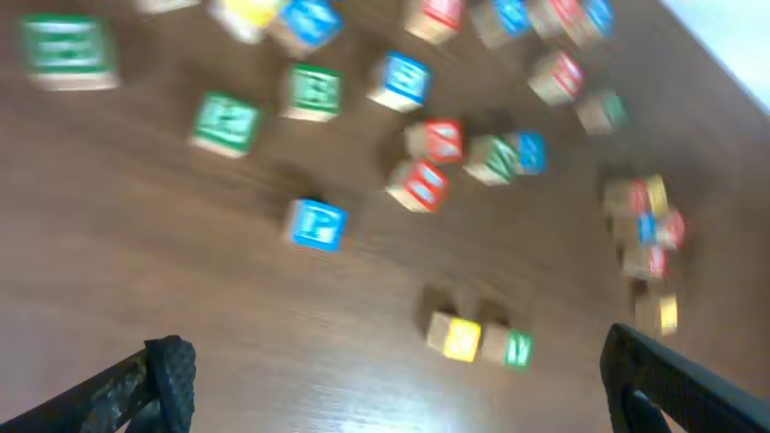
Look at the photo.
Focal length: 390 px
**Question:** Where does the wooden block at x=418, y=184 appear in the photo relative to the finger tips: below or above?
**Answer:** Above

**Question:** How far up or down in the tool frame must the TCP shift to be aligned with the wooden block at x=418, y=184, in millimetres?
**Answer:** 38 mm down

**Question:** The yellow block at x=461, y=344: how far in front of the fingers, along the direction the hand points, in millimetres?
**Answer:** 173 mm

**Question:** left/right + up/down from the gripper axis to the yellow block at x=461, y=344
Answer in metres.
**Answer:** 0.063 m right; 0.164 m down

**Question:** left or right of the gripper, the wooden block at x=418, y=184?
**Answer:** Right

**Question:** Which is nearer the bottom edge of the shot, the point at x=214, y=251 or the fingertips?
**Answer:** The fingertips

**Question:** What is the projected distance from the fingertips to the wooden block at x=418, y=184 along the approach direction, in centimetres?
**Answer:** 21.2 cm

